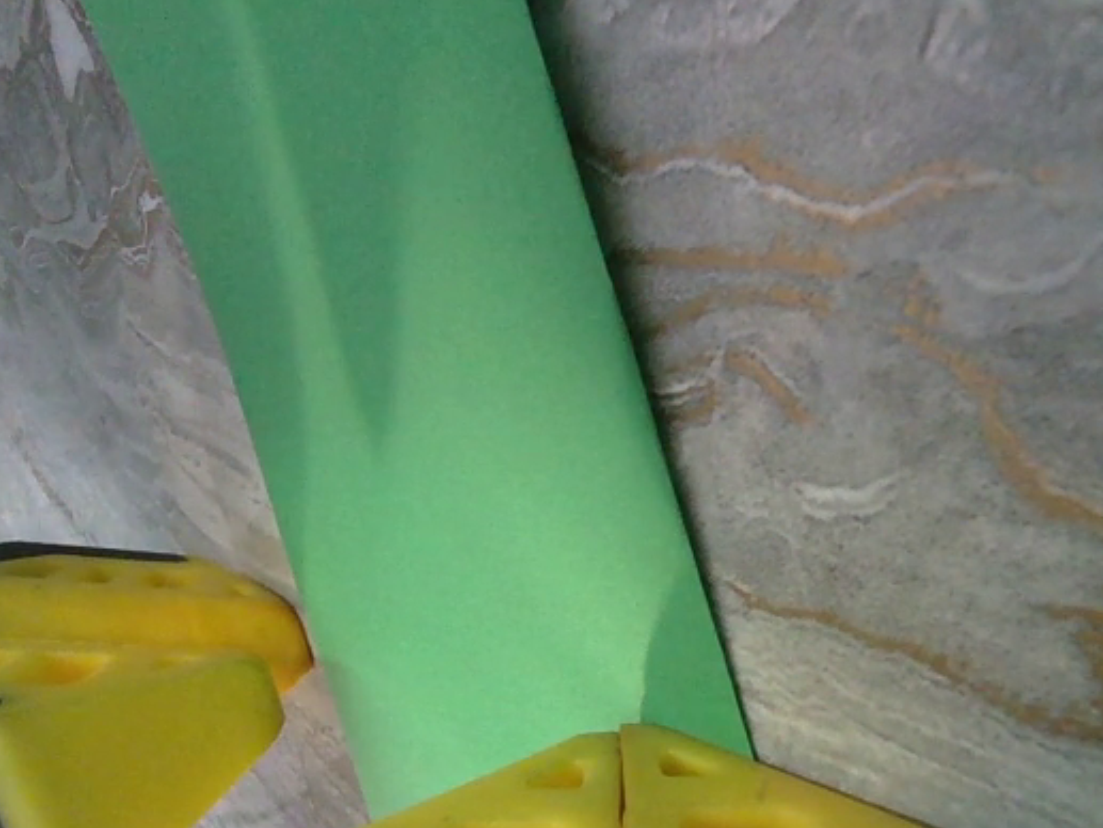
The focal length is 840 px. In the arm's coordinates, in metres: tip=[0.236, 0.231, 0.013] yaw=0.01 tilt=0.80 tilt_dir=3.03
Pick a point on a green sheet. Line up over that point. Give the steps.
Green sheet: at (342, 99)
Going straight down, the gripper lands at: (635, 762)
Gap right in the picture: about -0.040 m
Gap up in the picture: about 0.071 m
Picture right, in the arm's axes = (cos(yaw), sin(yaw)) = (cos(0.01), sin(0.01)) = (1.000, 0.010)
Picture up, in the arm's axes = (-sin(yaw), cos(yaw)) = (-0.010, 1.000)
Move = gap right * picture right + gap up * picture up = -0.040 * (1.000, 0.010) + 0.071 * (-0.010, 1.000) = (-0.041, 0.071) m
Target = tip + move = (0.236, 0.231) + (-0.041, 0.071) = (0.195, 0.302) m
Length of the move = sqrt((-0.041)^2 + 0.071^2) = 0.082 m
Already lined up (within 0.02 m)? 0.082 >= 0.02, so no
